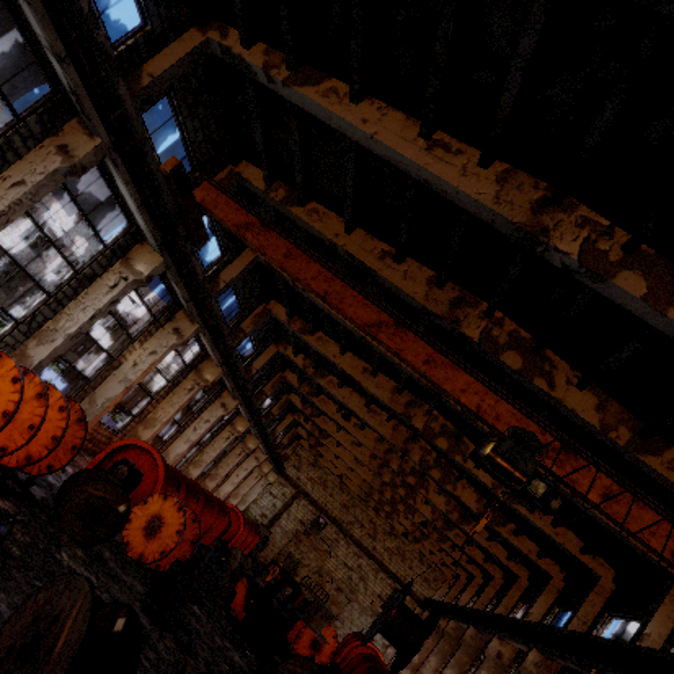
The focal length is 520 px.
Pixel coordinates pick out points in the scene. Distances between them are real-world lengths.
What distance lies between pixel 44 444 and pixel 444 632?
28358 mm

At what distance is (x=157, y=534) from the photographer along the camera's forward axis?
44.4 ft

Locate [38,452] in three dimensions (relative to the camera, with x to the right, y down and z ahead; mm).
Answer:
(-6238, 2417, 10188)

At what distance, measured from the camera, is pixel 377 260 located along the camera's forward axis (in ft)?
49.2

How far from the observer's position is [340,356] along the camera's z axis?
2349 centimetres

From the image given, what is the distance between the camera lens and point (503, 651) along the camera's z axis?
22.7 metres

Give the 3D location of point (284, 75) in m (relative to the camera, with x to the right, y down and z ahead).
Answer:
(-1.20, -5.67, 11.63)

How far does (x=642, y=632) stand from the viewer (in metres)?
15.2

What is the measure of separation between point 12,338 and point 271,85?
933 cm

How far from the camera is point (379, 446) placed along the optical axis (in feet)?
101

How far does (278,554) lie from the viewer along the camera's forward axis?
43.6 m

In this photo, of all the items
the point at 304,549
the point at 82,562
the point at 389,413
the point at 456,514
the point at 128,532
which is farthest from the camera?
the point at 304,549

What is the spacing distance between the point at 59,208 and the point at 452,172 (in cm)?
3364

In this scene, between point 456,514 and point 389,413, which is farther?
point 456,514

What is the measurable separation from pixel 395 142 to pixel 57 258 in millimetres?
34909

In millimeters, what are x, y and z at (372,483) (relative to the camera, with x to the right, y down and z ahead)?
(2487, 10966, 38710)

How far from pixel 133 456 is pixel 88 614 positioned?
12.5 m

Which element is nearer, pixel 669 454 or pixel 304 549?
pixel 669 454

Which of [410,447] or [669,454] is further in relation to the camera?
[410,447]

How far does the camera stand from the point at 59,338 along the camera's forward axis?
13823 mm

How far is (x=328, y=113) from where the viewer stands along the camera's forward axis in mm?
11316

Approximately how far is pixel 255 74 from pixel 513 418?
31.8 ft

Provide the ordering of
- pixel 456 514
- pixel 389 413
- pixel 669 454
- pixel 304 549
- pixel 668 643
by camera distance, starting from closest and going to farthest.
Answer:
pixel 669 454
pixel 668 643
pixel 389 413
pixel 456 514
pixel 304 549
